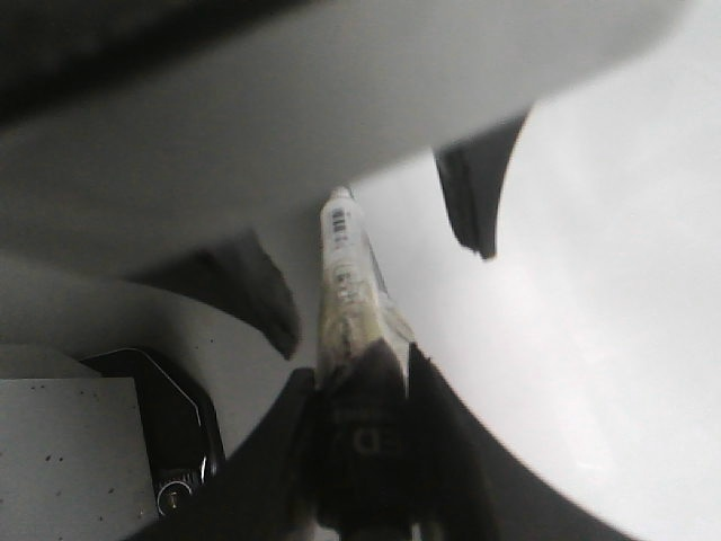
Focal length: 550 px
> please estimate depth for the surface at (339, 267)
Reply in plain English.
From the viewpoint of this photo, the surface at (339, 267) is 15.1 centimetres away.
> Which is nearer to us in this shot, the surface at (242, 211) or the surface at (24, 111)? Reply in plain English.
Of the surface at (242, 211) and the surface at (24, 111), the lower depth value goes to the surface at (24, 111).
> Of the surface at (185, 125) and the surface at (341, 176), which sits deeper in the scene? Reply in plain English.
Depth comparison of the surface at (185, 125) and the surface at (341, 176): the farther is the surface at (341, 176).
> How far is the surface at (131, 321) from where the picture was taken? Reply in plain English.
From the lens, the surface at (131, 321) is about 109.0 centimetres away.
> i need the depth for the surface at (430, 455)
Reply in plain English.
The surface at (430, 455) lies at roughly 7.9 centimetres from the camera.
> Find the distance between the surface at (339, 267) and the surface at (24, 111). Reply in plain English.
The direct distance between the surface at (339, 267) and the surface at (24, 111) works out to 8.6 centimetres.
